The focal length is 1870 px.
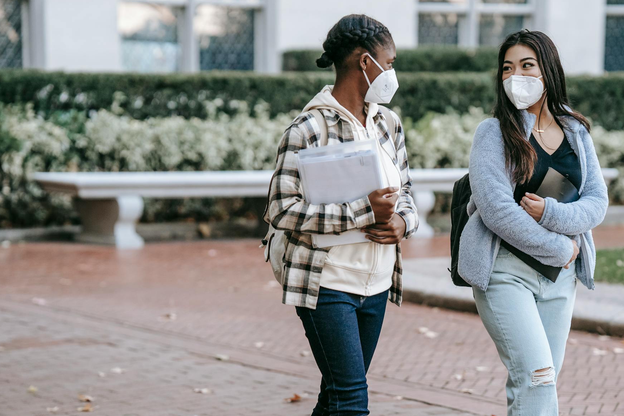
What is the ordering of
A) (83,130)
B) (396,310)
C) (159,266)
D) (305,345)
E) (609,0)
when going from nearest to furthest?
(305,345) < (396,310) < (159,266) < (83,130) < (609,0)

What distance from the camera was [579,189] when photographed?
688 centimetres

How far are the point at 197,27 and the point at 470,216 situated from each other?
22302mm

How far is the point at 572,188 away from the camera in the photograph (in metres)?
6.79

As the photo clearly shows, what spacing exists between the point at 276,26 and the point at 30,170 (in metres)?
7.76

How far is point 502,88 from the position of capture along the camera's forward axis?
276 inches

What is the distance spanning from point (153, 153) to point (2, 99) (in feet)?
7.08

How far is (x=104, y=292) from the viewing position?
1641cm

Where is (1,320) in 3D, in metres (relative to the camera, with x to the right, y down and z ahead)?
(-2.35, 0.85, 14.19)

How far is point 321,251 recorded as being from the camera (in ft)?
20.7

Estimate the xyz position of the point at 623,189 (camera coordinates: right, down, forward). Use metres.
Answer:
(4.68, -0.27, 28.17)

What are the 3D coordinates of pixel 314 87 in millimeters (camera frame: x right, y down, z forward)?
(37, -1659, 25708)

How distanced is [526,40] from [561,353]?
116 centimetres

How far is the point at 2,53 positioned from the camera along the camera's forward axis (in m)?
26.2

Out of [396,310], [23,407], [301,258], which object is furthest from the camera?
[396,310]

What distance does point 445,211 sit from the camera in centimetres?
2656

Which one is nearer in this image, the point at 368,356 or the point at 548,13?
the point at 368,356

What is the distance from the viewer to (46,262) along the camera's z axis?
1960 centimetres

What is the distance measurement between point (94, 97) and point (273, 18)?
247 inches

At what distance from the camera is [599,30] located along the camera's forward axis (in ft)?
108

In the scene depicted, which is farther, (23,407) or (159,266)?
(159,266)

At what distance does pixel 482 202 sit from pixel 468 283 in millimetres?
383

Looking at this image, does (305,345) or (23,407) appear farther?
(305,345)
